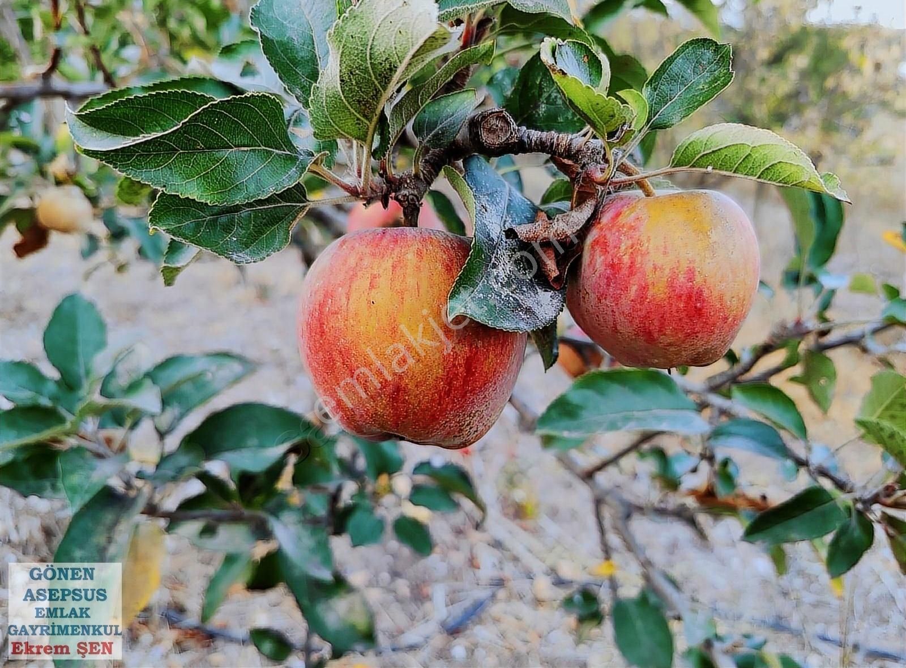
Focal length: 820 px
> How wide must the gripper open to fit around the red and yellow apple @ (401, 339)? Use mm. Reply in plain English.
The red and yellow apple @ (401, 339): about 73 mm.
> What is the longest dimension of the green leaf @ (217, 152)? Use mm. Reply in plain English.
Somewhere around 73 mm.
